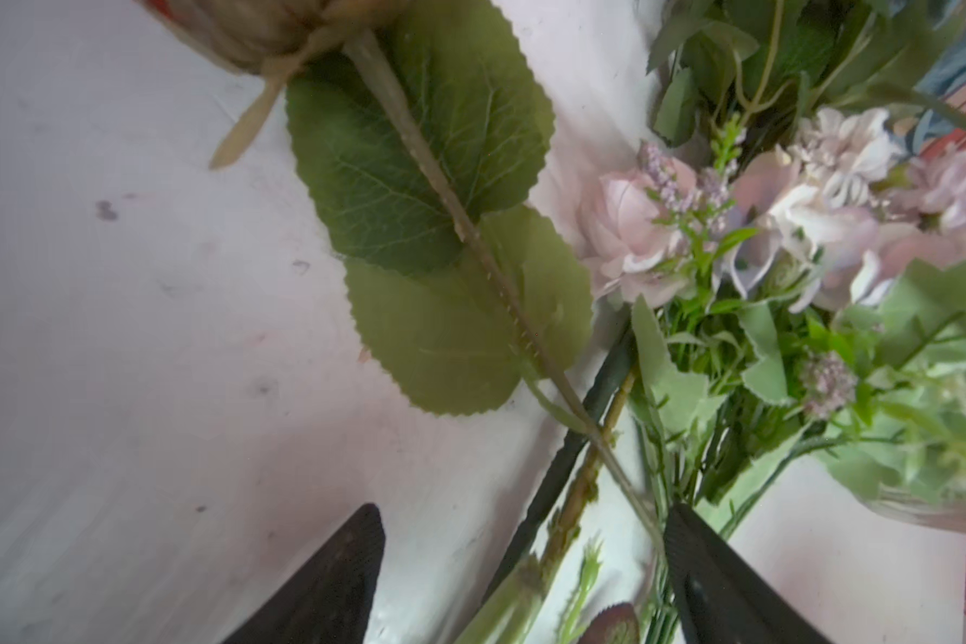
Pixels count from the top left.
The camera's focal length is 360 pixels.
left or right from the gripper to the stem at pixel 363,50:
left
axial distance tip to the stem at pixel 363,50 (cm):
4.1
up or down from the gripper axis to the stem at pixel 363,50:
up
